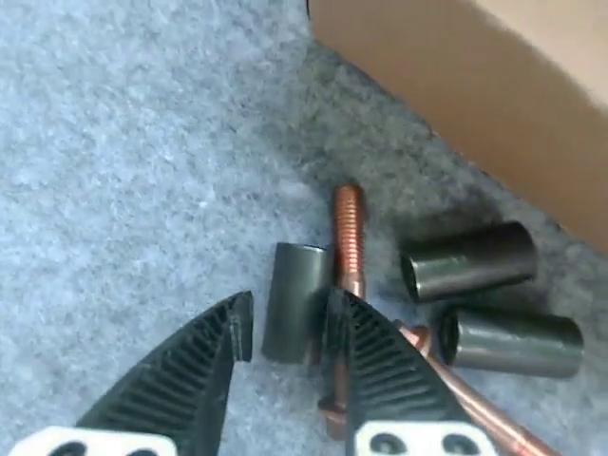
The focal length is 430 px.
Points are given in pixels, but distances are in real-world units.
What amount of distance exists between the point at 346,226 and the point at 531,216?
0.058 m

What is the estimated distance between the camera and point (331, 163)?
0.142 meters

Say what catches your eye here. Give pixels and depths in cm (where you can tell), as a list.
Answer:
- dark sleeve [292,301]: 12.8 cm
- copper bolt [348,237]: 13.4 cm
- brown box wall [447,85]

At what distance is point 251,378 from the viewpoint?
14.2 centimetres

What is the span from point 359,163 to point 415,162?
18 millimetres

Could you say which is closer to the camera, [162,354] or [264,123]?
[162,354]

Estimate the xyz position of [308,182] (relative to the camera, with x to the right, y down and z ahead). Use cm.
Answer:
(-0.1, -1.5, 14.3)

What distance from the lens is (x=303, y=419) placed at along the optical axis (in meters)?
0.139

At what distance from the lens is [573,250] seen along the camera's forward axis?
13.2 centimetres

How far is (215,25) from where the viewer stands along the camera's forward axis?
5.84 inches

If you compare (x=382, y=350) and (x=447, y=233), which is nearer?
(x=382, y=350)

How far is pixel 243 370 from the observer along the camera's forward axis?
0.469 feet

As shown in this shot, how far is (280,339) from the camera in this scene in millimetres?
128

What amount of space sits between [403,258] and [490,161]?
0.126 ft

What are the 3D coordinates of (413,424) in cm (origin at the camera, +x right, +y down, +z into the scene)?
(1.9, 3.6, 7.8)

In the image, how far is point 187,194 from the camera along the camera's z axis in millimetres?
147

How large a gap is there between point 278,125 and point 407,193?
0.159 feet
